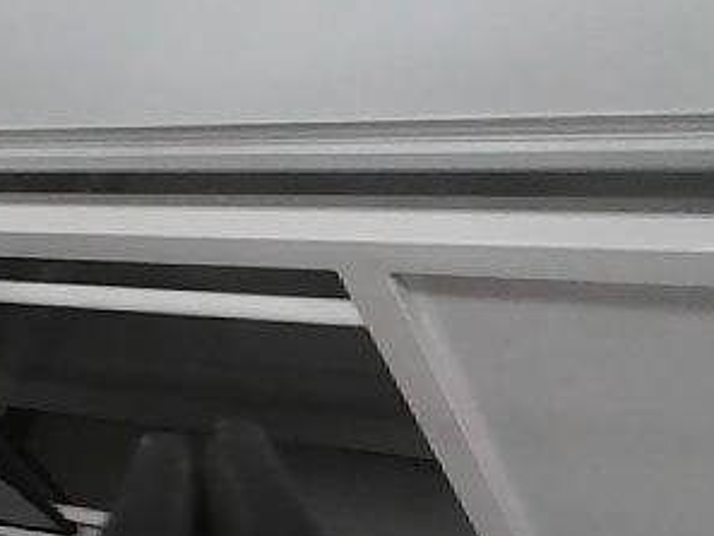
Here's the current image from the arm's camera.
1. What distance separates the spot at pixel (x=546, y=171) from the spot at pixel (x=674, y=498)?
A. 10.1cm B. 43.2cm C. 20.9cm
C. 20.9cm
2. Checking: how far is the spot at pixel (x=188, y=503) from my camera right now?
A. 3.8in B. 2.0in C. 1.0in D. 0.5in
A. 3.8in
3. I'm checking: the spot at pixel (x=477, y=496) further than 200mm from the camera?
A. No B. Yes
B. Yes
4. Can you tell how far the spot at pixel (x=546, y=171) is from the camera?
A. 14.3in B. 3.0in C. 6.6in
A. 14.3in
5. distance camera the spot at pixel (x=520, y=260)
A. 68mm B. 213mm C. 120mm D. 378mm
D. 378mm
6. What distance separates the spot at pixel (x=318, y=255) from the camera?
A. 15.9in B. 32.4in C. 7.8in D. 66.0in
A. 15.9in
